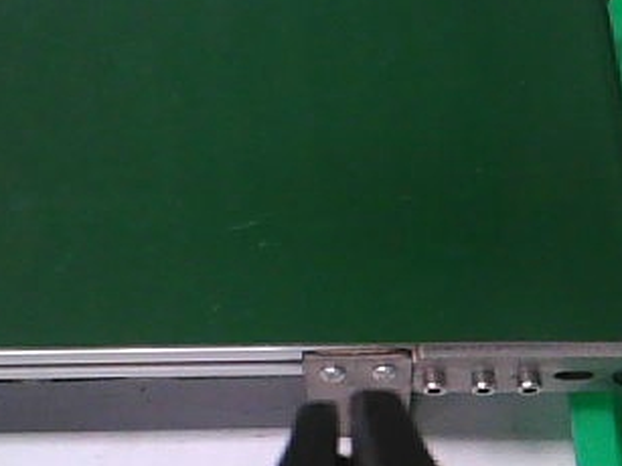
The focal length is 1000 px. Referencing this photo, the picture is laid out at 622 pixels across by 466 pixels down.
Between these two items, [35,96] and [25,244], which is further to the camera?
[35,96]

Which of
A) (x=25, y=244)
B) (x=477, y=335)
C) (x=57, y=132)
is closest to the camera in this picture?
(x=477, y=335)

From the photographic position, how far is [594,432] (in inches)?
12.67

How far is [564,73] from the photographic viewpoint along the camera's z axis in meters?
0.346

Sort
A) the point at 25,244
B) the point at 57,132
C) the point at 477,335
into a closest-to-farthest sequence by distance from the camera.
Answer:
1. the point at 477,335
2. the point at 25,244
3. the point at 57,132

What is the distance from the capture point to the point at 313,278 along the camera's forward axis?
311 millimetres

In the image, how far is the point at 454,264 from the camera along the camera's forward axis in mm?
311

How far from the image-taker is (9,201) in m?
0.329

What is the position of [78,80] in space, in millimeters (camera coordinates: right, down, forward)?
(-82, -54, 353)

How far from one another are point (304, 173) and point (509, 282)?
3.01 inches

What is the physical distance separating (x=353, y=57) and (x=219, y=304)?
106 mm

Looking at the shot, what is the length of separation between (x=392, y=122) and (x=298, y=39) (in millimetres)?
50

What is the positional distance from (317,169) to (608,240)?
9.7cm

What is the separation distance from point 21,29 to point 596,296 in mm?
222

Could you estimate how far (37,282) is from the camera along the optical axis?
313mm

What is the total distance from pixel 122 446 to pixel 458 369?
0.431ft

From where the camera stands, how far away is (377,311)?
11.97 inches

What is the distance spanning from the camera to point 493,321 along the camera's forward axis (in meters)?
0.300

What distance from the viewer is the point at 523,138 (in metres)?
0.333

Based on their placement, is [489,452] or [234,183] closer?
[234,183]

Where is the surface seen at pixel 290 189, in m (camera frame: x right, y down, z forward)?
(-0.007, -0.014, 0.328)

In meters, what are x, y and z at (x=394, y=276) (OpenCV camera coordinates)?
(0.026, 0.014, 0.310)

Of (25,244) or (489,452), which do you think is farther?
(489,452)
